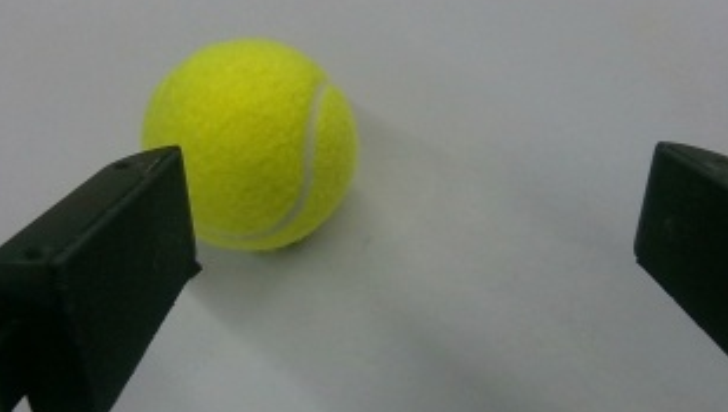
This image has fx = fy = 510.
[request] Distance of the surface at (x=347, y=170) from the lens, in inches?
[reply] approx. 6.2 in
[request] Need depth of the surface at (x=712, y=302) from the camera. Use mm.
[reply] approx. 80 mm
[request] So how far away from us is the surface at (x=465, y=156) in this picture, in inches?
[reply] approx. 7.8 in
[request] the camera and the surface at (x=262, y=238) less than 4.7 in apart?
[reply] no
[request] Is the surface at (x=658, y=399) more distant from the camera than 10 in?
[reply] no
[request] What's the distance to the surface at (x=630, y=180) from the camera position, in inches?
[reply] approx. 7.3 in
